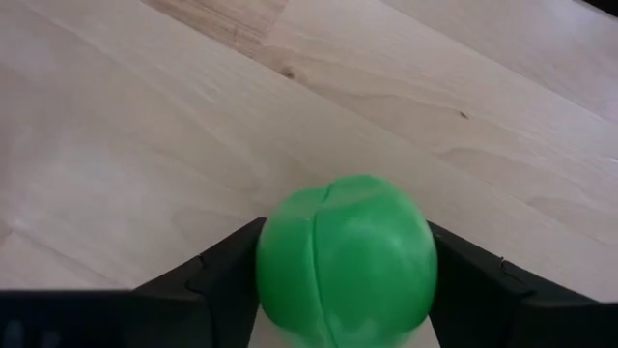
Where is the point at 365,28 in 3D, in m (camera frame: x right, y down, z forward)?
(0.021, -0.059, 0.123)

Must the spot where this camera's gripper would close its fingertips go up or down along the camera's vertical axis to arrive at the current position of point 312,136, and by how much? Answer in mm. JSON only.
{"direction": "up", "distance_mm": 34}

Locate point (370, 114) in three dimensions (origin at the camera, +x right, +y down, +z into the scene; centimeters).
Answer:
(2.2, -2.4, 11.8)

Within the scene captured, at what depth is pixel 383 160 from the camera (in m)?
0.116

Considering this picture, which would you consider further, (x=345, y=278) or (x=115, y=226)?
(x=115, y=226)

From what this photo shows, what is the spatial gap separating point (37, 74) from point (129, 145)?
0.144 feet

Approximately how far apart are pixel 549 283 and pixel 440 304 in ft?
0.089

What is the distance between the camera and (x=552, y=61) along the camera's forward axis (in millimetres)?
126

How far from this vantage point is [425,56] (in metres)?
0.123

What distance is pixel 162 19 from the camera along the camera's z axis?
0.391ft

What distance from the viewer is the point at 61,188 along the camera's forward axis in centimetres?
10.8

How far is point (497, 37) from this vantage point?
0.413 feet

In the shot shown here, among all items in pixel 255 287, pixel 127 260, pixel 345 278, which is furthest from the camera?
pixel 127 260

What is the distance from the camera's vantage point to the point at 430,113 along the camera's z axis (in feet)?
0.393

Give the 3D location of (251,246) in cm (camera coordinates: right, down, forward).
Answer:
(-1.6, 1.8, 8.2)

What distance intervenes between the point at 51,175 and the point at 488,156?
159 mm

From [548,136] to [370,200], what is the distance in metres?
0.097

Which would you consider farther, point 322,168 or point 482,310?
point 322,168

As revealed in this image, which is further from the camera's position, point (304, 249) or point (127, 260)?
point (127, 260)

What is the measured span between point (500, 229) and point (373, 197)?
73 millimetres

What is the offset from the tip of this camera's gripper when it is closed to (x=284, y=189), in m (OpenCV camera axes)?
(-0.020, -0.014, 0.003)

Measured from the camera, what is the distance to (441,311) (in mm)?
82

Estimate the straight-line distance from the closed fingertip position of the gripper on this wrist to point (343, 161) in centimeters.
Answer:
2.5

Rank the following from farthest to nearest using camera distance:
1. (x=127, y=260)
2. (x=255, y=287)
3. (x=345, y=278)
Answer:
(x=127, y=260) → (x=255, y=287) → (x=345, y=278)

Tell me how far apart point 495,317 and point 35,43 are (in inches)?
6.64

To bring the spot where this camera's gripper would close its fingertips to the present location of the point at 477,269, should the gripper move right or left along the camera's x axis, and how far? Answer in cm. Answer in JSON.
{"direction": "right", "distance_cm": 2.6}

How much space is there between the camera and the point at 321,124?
0.383ft
